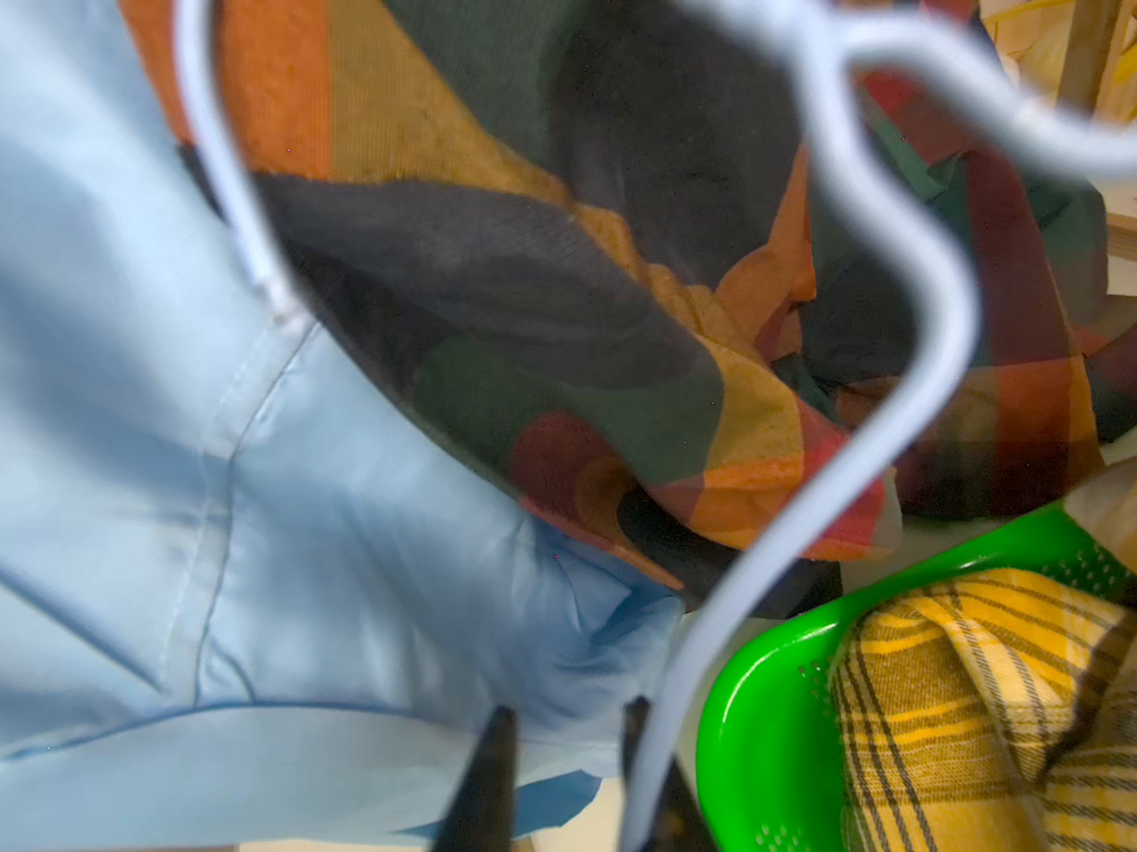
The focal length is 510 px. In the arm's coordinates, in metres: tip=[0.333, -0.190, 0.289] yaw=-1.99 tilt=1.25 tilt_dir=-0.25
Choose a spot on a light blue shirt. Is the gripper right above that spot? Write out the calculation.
Light blue shirt: pixel (77, 466)
Going straight down, the gripper lands at: (764, 842)
Error right in the image ≈ -0.058 m
Error up in the image ≈ 0.029 m
Image right, in the arm's axes = (cos(yaw), sin(yaw)) = (cos(-1.99), sin(-1.99)) = (-0.407, -0.913)
Image up, in the arm's axes = (-sin(yaw), cos(yaw)) = (0.913, -0.407)
Move = error right * image right + error up * image up = -0.058 * (-0.407, -0.913) + 0.029 * (0.913, -0.407) = (0.050, 0.041) m
New position = tip + move = (0.333, -0.190) + (0.050, 0.041) = (0.383, -0.149) m
Length of the move = sqrt(0.050^2 + 0.041^2) = 0.065 m
Lined up (within 0.02 m)? 0.065 >= 0.02, so no
